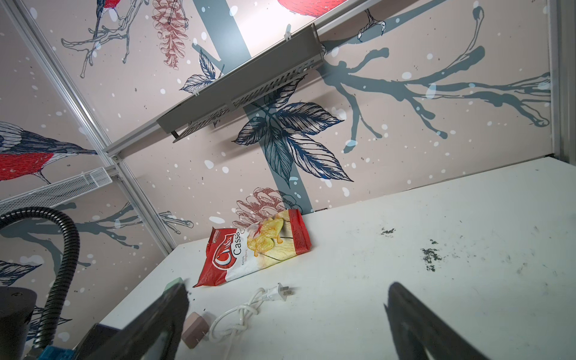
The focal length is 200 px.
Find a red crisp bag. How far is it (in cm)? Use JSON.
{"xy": [241, 251], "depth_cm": 50.6}
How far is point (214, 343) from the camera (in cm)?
35.0
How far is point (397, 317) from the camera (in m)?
0.085
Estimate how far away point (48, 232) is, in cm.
57.1
